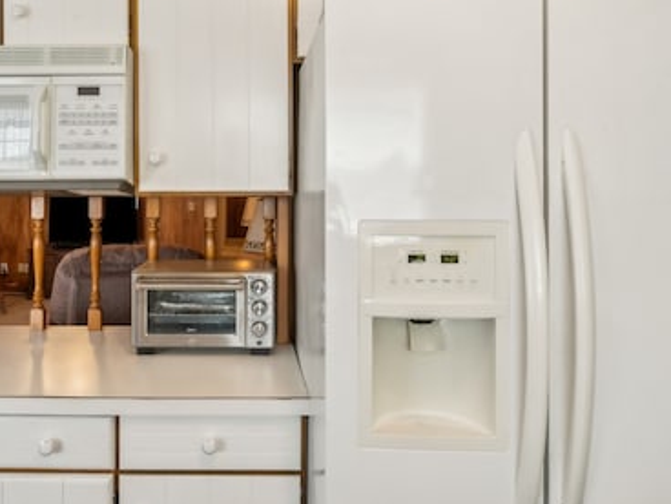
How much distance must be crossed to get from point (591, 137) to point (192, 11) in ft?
3.96

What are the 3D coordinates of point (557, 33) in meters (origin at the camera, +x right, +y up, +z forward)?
(0.41, 0.41, 1.47)

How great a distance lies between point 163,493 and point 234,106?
1075 millimetres

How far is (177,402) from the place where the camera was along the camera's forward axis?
5.73 ft

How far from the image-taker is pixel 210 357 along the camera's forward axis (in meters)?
2.17

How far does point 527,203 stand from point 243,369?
3.11 feet

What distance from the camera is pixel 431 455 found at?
4.93ft

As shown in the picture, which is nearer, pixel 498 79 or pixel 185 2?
pixel 498 79

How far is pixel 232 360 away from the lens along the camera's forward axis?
7.00 ft

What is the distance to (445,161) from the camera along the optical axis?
4.81 feet

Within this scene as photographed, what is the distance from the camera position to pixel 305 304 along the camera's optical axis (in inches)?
78.1

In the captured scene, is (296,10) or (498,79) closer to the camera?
(498,79)

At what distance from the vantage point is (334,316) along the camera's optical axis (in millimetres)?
1490

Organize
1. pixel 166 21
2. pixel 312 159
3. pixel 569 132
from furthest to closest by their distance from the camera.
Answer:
pixel 166 21
pixel 312 159
pixel 569 132

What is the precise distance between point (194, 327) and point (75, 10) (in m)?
0.99

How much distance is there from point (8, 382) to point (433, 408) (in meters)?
1.06

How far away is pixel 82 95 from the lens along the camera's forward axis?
2030mm

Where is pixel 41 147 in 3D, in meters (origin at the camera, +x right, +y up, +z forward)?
(-0.81, 0.29, 1.99)

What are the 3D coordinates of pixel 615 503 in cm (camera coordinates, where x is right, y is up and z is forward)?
(53, -48, 151)

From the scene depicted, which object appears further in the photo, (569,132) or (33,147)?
(33,147)

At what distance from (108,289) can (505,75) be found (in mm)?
1863

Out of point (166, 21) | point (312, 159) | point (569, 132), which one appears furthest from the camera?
point (166, 21)

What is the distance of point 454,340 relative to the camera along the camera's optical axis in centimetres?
158
